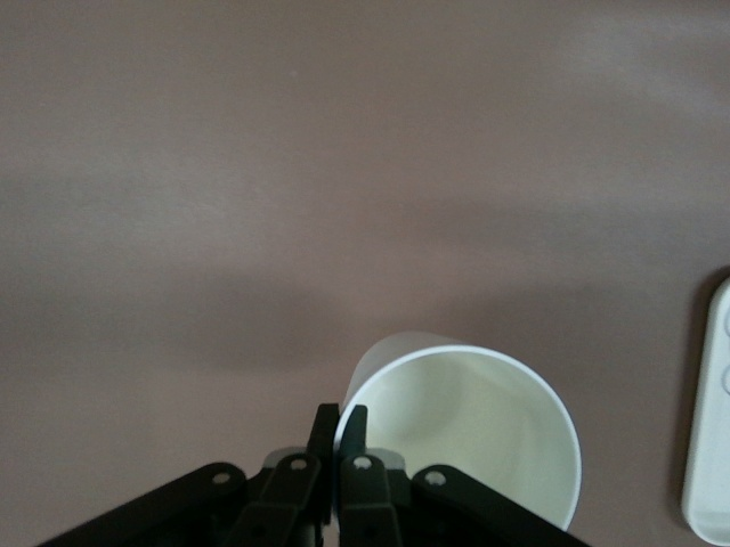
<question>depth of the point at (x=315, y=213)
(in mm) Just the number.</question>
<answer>317</answer>
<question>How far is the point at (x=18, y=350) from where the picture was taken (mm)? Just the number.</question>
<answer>329</answer>
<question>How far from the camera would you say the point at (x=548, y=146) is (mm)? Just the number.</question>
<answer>312</answer>
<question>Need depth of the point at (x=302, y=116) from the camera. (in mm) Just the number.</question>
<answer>308</answer>
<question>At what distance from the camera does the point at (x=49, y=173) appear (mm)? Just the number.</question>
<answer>311</answer>
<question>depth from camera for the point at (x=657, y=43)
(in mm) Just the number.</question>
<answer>303</answer>
